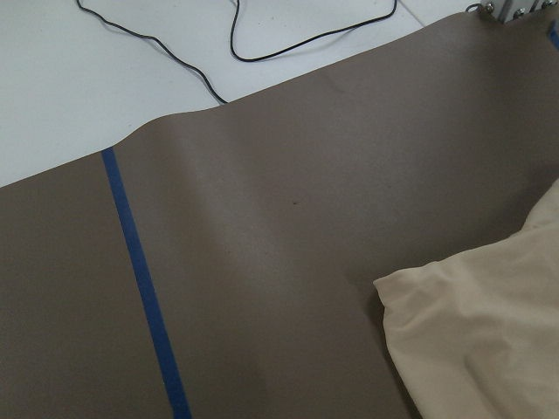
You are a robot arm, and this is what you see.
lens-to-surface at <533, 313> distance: 10 inches
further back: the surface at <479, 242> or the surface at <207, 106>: the surface at <207, 106>
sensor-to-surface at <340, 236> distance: 11 inches
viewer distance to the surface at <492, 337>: 10 inches
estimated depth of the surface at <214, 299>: 11 inches
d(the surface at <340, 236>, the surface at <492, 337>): 4 inches
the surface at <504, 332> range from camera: 10 inches
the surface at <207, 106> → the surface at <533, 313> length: 16 inches
